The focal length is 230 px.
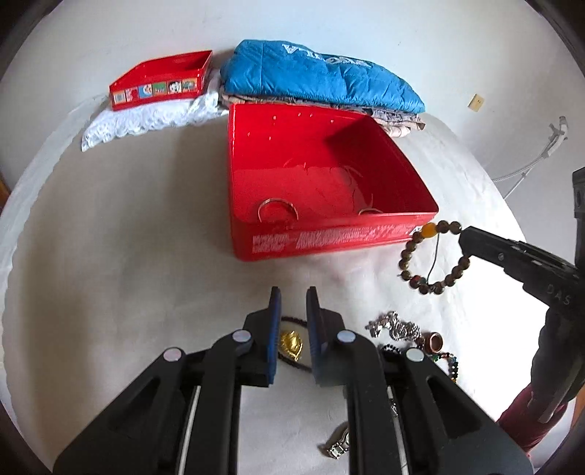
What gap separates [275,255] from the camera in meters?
0.24

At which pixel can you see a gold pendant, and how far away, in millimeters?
(291,344), 197 millimeters

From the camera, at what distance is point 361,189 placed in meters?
0.33

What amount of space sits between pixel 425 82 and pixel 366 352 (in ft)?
3.21

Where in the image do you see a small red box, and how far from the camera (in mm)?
(160, 82), 320 mm

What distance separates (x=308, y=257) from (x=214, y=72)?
0.57 m

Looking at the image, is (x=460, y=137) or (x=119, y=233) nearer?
(x=119, y=233)

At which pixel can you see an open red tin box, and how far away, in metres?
(329, 238), 0.230 metres

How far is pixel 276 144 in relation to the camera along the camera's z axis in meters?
0.35

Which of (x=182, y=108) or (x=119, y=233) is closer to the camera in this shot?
(x=119, y=233)

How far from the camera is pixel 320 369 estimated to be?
72mm

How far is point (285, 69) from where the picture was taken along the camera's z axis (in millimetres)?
353

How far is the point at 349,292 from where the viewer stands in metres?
0.24

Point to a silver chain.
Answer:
[395, 329]

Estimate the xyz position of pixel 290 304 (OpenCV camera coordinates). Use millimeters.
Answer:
(-4, 65, 220)

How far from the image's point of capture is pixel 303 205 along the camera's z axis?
0.960ft

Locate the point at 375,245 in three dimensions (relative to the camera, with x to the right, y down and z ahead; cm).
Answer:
(10.5, 0.6, 27.5)

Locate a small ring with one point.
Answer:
(434, 341)

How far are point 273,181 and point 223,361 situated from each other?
270mm

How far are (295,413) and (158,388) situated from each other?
0.550 feet

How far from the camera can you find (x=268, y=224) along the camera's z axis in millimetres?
187

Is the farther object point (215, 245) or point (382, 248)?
point (382, 248)
